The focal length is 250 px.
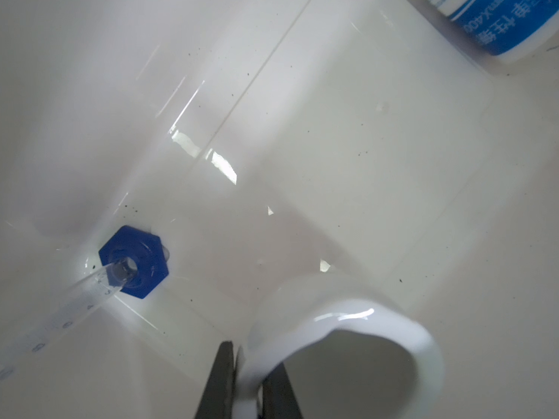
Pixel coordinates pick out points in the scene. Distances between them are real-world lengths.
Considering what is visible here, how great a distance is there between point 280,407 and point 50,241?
157 mm

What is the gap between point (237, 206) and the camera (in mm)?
151

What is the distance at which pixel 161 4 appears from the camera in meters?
0.131

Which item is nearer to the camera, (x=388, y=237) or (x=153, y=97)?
(x=153, y=97)

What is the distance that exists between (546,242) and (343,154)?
0.139 meters

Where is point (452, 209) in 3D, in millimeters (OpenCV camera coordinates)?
(104, 0, 166)

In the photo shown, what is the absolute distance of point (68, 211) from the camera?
13.5 cm

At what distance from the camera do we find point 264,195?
15.2cm

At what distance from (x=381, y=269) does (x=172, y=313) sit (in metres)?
0.135

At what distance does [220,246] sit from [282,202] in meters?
0.046

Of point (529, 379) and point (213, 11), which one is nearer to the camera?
point (213, 11)

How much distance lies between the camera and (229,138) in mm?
145

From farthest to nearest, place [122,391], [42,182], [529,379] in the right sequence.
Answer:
[529,379]
[122,391]
[42,182]

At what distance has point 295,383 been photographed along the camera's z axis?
0.364 feet

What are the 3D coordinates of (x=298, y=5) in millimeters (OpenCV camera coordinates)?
(10, -104, 142)

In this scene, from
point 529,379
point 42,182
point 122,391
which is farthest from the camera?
point 529,379

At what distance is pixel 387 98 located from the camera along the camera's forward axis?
15.4 centimetres

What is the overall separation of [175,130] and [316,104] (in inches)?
3.23

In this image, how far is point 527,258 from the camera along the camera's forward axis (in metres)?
0.177

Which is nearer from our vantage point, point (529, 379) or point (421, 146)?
point (421, 146)

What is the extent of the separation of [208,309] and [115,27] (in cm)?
16.0

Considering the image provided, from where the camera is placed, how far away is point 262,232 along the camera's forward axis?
0.155 meters

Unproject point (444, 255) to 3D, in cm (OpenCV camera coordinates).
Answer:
(10.1, 2.7, 16.9)
